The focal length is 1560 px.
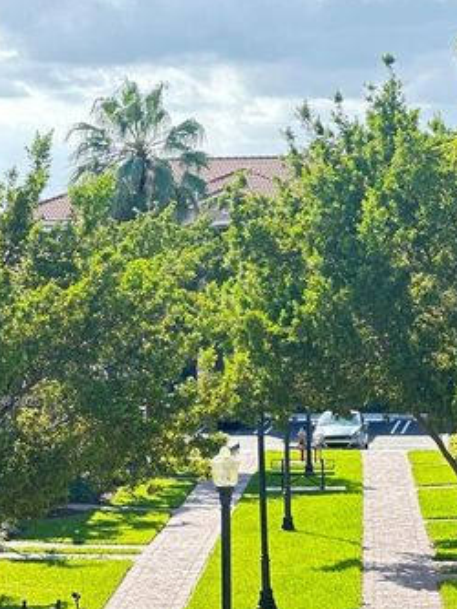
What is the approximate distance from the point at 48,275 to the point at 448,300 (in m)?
7.58

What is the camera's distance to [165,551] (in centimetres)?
3448

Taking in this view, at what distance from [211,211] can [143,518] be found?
20344 millimetres

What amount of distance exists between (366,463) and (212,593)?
20256 millimetres

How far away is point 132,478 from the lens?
822 inches

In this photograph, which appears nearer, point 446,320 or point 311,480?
point 446,320

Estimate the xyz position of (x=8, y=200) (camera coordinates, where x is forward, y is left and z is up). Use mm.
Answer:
(21513, 2991, 1410)

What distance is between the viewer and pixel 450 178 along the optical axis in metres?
26.1

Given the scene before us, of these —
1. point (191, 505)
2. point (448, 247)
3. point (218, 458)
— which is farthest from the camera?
point (191, 505)

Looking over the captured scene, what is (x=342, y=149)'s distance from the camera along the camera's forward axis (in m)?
29.1

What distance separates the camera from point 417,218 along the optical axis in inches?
1034

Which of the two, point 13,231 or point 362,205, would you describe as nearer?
point 13,231

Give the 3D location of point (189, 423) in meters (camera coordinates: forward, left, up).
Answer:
(20.99, 0.53, -1.60)

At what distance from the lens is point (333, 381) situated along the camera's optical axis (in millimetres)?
26712

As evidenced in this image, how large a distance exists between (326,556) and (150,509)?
8464mm

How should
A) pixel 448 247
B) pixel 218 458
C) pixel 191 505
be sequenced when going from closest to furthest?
pixel 218 458 → pixel 448 247 → pixel 191 505

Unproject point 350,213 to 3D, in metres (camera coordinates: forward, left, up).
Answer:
(27.04, -2.10, 1.58)

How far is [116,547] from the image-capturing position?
35.2 meters

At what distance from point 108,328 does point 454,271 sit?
303 inches

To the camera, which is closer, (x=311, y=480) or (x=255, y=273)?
(x=255, y=273)

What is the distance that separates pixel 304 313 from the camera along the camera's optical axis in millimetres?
26433

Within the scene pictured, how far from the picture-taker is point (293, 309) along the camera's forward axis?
27.1 meters

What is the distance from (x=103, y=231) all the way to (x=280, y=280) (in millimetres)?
5790
